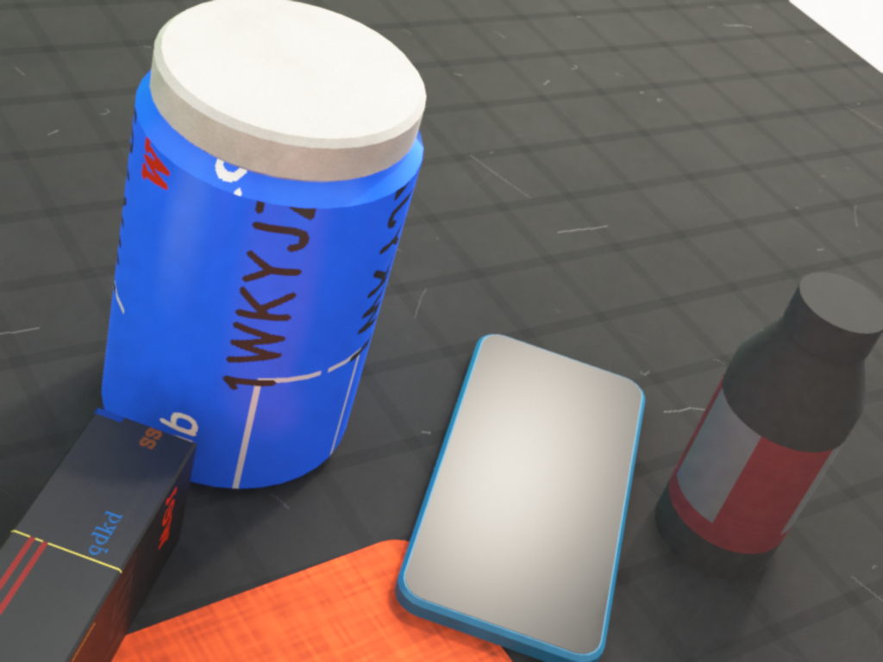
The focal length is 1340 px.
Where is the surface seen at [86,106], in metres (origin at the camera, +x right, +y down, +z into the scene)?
(-0.161, -0.102, 0.606)

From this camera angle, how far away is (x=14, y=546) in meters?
0.36

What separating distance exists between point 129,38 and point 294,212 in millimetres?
324

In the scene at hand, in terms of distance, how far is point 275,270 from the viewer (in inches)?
15.31

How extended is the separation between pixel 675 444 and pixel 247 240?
0.727 ft

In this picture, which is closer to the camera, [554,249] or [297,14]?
[297,14]

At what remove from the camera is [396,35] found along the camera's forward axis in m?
0.73

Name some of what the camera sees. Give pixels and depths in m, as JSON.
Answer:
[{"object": "phone", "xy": [527, 504], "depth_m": 0.473}]

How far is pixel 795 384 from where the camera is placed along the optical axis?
43.0cm

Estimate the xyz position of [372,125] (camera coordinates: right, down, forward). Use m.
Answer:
(-0.019, -0.058, 0.379)

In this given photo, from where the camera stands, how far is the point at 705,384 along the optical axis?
22.20 inches

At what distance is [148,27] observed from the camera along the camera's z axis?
67.1 centimetres

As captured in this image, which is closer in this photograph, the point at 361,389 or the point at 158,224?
the point at 158,224

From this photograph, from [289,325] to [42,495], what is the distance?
86mm

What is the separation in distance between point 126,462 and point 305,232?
3.39 inches

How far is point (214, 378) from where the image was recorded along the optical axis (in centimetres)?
41.6

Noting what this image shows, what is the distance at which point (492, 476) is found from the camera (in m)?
0.48

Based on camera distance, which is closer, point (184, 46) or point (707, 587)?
point (184, 46)
